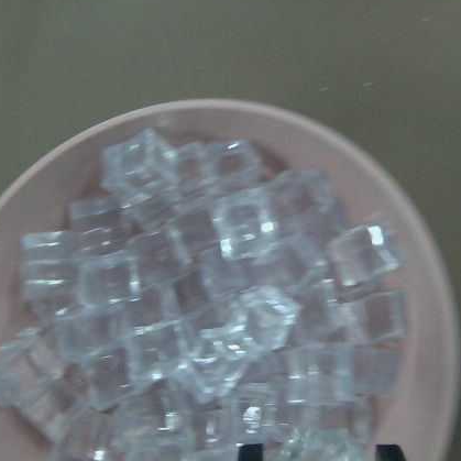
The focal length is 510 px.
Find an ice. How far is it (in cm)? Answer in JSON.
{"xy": [375, 318], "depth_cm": 21.6}
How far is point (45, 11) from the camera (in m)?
0.320
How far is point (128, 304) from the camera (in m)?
0.227
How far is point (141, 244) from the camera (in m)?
0.228
